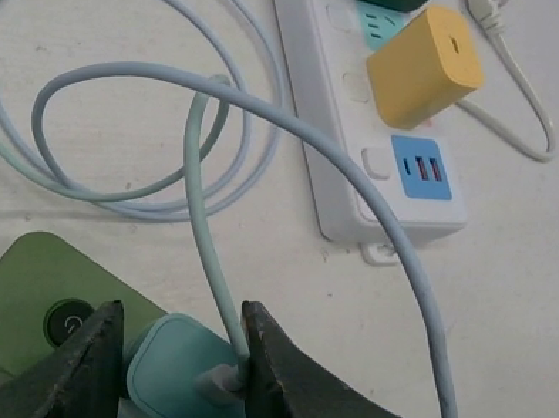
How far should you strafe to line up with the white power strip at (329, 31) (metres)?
right 0.066 metres
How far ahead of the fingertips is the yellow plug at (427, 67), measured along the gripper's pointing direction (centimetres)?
~13.6 centimetres
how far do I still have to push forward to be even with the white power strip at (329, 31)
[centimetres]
~17.6 centimetres
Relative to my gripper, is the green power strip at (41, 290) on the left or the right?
left
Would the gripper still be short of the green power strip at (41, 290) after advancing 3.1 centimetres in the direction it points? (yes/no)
no
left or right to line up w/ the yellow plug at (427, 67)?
right
